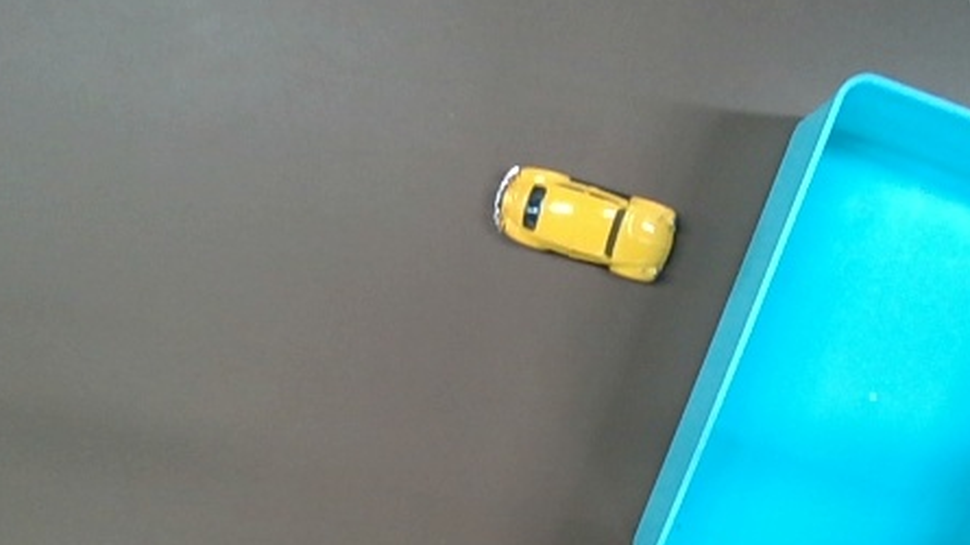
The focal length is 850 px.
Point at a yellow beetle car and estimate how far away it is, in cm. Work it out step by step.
Location: (556, 212)
Endpoints: (499, 194), (669, 248)
Size in pixels = √((669 - 499)² + (248 - 194)²) = 178 px
Real size ≈ 10.8 cm
Distance = focal length · real size / size in pixels = 850 · 10.8 / 178 = 51.6 cm
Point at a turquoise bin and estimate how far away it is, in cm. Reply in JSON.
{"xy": [966, 347], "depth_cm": 53.4}
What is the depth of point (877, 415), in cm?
54.6
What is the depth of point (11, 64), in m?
0.508
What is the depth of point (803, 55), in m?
0.500
